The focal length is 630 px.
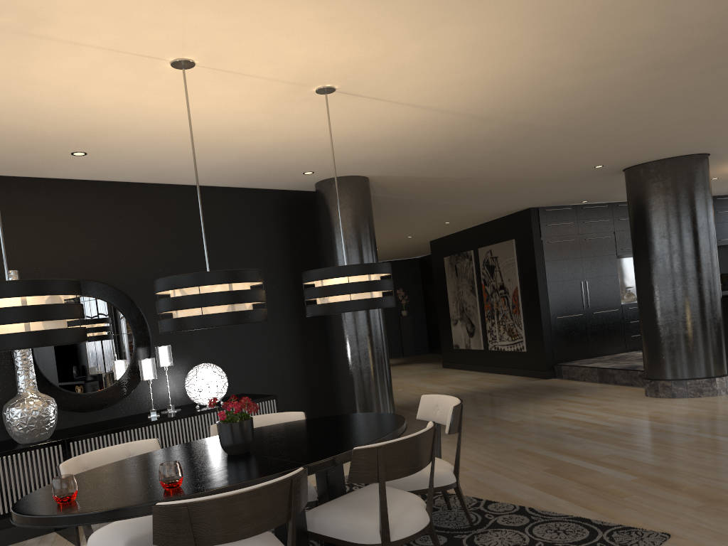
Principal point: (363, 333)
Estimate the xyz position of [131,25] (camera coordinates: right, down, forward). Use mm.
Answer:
(-993, -1313, 2675)

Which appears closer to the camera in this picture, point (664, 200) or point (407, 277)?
point (664, 200)

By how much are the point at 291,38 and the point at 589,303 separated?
8342 mm

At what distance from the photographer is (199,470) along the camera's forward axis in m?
2.90

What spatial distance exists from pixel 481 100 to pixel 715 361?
4.68 meters

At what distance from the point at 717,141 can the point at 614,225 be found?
13.0 feet

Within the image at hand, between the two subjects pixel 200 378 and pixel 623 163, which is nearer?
pixel 200 378

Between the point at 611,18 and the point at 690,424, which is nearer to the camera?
the point at 611,18

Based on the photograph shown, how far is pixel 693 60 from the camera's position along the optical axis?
12.9ft

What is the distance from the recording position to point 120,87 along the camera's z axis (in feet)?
10.9

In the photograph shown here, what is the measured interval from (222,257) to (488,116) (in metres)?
2.72

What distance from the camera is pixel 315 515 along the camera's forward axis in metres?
3.15

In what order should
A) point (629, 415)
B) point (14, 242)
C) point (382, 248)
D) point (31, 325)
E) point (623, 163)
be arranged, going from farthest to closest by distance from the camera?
point (382, 248) > point (623, 163) > point (629, 415) > point (14, 242) > point (31, 325)

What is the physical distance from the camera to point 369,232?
20.4 ft

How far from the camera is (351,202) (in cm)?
611

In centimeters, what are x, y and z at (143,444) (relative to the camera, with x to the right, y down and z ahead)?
(-130, 66, 370)

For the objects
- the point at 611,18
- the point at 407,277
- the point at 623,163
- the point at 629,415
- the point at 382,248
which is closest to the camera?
the point at 611,18

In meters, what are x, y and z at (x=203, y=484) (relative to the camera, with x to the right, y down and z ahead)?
(-0.67, 0.63, 2.63)

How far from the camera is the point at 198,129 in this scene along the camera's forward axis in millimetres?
4174

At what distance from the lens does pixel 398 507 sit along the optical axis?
3129mm

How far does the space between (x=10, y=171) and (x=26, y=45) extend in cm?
222

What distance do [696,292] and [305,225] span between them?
445 centimetres

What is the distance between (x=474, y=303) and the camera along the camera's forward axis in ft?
38.9
